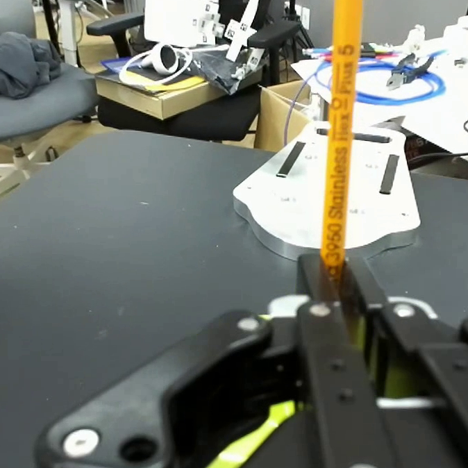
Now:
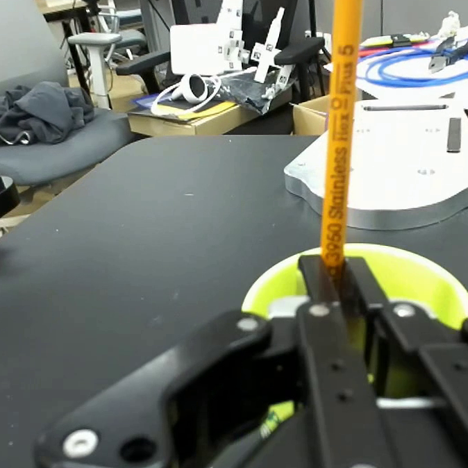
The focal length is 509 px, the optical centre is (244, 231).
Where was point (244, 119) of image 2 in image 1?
[212, 96]
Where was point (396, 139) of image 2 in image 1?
hidden
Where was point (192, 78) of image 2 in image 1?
[164, 48]
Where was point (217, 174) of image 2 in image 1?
[173, 183]
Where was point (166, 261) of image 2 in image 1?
[116, 273]
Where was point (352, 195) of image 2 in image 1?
[289, 228]
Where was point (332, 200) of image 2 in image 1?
moved
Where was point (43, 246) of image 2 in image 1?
[1, 242]
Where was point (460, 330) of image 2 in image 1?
on the gripper
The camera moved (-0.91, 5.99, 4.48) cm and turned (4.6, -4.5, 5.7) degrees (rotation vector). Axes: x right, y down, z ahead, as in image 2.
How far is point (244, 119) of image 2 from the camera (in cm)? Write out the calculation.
Match in image 1: (212, 96)
Lens distortion: small
Corrected for the turn = (212, 96) rotated by (-4.6, 4.5, -5.7) degrees = (241, 141)
Shift in y = 141 − 119 = 22 px
Pixels from centre = 141 − 231 = -90 px
Depth = (focal length × move down − pixels from centre × move ahead) / shift = (509 × 5.99 − (-90) × 4.48) / 22 = (3048.91 − (-403.2)) / 22 = 3452.11 / 22 = 156.9 cm
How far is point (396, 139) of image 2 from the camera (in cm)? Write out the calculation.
Match in image 1: hidden, so can't triangulate
Depth ≈ 52.0 cm
